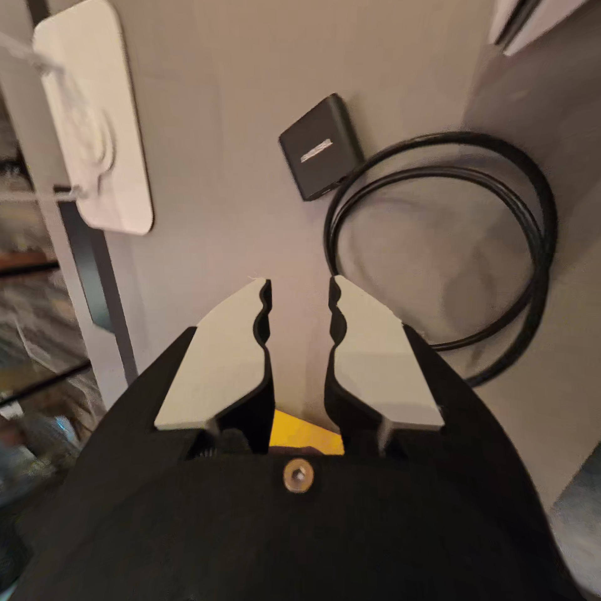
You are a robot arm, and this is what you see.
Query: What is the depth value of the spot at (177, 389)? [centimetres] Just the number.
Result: 7.0
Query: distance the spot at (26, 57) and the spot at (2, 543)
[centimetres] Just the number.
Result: 127.1
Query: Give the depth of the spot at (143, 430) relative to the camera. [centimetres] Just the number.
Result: 6.0
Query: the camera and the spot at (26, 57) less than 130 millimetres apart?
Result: no
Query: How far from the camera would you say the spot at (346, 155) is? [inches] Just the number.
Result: 6.9
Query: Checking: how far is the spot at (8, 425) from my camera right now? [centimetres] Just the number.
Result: 455.4
